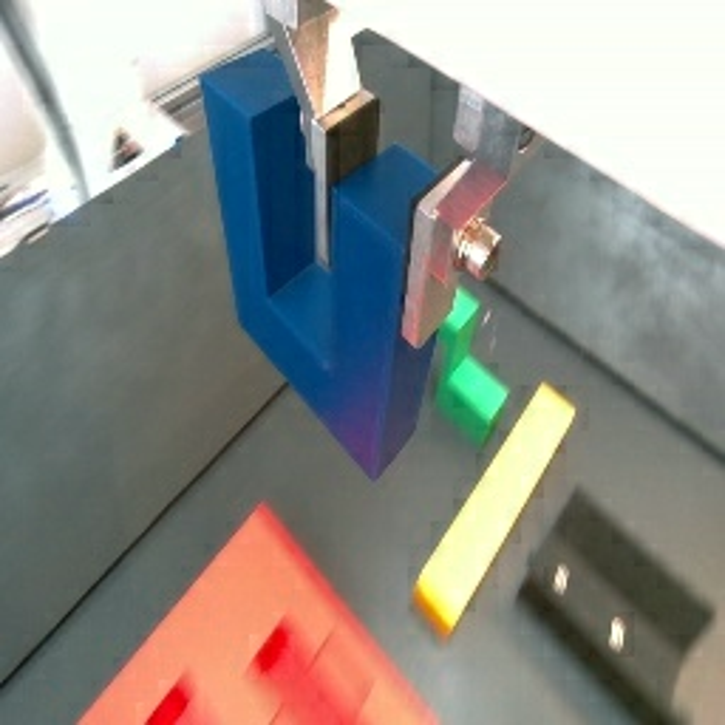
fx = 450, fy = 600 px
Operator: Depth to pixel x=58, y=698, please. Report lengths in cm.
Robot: 34.8
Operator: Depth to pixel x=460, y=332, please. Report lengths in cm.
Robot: 40.4
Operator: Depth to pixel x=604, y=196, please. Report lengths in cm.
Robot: 49.7
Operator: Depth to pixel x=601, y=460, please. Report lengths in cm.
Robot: 44.9
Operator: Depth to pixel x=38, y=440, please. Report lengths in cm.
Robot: 35.8
